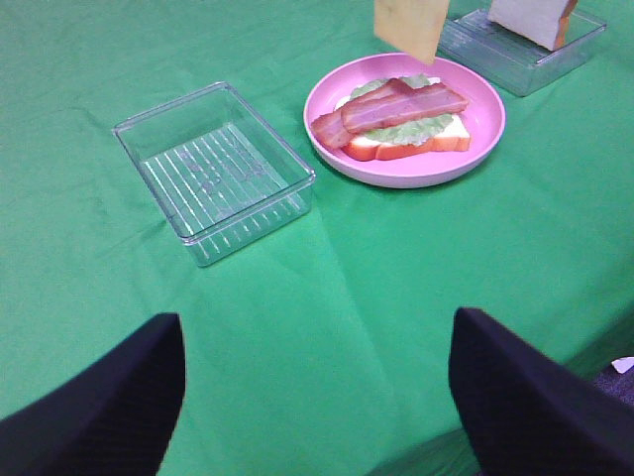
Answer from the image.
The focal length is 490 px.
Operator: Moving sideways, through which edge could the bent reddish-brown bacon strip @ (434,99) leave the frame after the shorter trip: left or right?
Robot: Right
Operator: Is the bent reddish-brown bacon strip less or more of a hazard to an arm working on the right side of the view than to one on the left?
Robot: More
